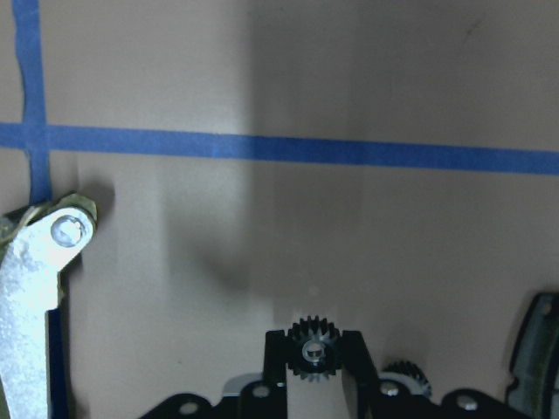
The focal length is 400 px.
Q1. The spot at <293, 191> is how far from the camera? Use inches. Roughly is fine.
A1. 7 inches.

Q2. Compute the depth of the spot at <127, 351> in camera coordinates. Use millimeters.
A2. 184 millimeters.

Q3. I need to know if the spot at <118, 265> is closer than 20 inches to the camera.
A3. Yes.

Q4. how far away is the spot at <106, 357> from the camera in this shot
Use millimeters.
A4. 184 millimeters.

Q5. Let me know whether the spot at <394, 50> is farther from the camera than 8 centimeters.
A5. Yes.

